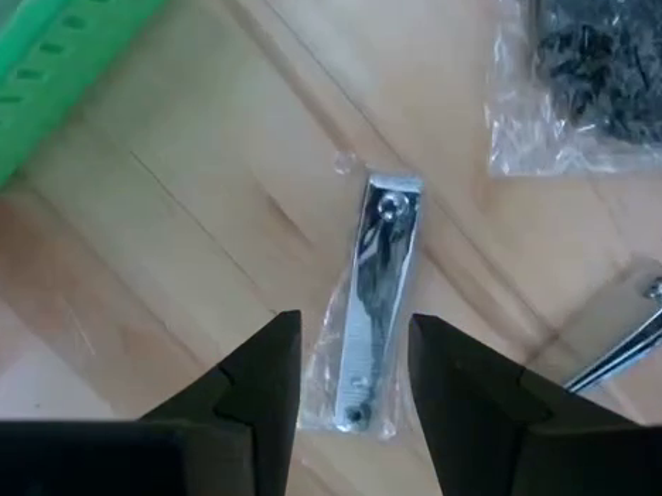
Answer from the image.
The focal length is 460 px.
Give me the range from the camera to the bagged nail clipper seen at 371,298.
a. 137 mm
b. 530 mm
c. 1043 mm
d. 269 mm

a.

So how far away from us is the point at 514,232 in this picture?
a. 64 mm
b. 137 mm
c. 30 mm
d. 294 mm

b.

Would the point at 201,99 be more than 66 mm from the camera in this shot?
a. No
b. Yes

b.

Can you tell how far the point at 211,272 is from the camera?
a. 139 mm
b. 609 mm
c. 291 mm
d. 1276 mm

a.

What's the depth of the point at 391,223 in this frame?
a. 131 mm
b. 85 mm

a.

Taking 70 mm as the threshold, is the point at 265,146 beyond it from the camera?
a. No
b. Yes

b.

